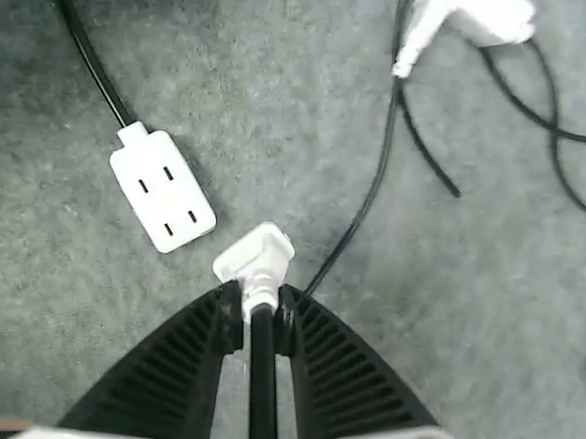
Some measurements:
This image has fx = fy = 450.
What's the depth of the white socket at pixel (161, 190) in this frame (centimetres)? 20.0cm
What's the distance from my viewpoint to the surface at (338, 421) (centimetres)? 8.3cm
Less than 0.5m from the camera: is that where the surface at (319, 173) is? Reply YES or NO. YES
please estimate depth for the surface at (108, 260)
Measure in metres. 0.219m
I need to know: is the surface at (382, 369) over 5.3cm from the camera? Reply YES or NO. YES
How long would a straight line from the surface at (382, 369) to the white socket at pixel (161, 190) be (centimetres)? 13.8cm
